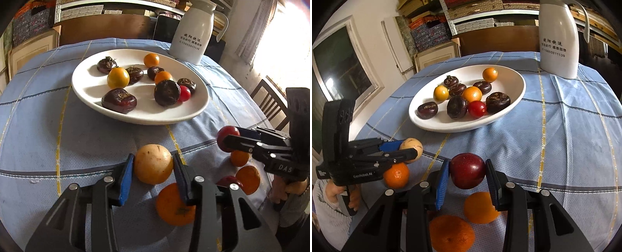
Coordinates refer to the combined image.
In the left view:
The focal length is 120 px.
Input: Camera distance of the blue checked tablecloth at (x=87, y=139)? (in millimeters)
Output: Roughly 132 millimeters from the viewpoint.
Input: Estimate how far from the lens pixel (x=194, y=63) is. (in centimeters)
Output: 40.0 centimeters.
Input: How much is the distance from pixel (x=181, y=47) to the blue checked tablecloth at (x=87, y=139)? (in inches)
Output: They're about 16.7 inches apart.
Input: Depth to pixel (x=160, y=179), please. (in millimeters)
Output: Maybe 105 millimeters.
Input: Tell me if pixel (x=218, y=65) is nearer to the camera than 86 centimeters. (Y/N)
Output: Y
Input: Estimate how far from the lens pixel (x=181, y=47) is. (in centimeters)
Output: The camera is 35.8 centimeters from pixel (x=181, y=47).
